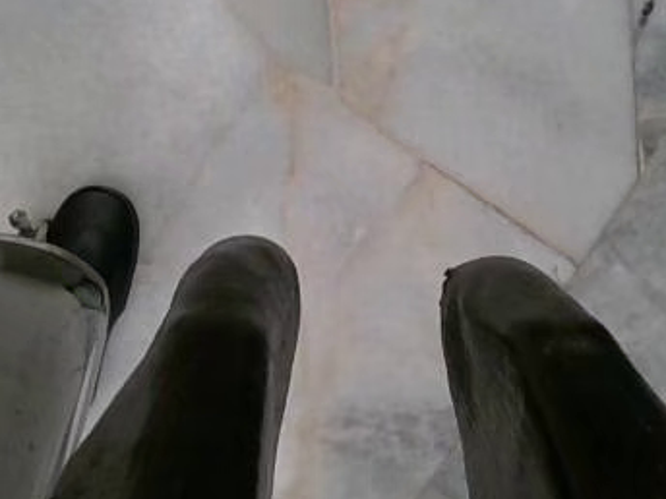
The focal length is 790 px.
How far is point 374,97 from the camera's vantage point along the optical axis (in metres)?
0.636

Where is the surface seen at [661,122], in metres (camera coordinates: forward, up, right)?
(0.676, 0.109, 0.282)

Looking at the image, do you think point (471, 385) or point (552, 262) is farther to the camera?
point (552, 262)

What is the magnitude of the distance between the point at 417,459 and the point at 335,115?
31.0cm

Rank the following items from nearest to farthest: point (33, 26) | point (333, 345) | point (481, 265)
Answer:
point (481, 265)
point (33, 26)
point (333, 345)

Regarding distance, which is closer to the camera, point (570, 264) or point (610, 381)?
point (610, 381)

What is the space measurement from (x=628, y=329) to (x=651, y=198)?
118 millimetres

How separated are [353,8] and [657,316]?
381 mm

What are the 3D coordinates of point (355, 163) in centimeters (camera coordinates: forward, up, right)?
(64.2, 7.2, 1.8)

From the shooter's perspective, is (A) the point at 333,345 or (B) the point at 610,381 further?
(A) the point at 333,345

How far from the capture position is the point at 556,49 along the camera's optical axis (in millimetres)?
651

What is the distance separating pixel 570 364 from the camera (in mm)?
71

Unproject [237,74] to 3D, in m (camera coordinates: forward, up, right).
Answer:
(0.619, 0.140, -0.076)

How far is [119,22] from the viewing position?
60.1 centimetres

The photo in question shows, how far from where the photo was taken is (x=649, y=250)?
2.276 ft

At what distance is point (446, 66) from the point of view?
0.639 m

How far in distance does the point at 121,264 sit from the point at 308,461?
239mm

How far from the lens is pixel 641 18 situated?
2.162 feet

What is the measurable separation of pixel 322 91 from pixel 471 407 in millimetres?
560

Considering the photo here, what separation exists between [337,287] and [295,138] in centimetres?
12.9

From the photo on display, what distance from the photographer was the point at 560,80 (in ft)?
2.151

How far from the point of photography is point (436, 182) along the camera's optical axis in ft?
2.147

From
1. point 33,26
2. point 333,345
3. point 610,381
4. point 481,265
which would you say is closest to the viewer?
point 610,381
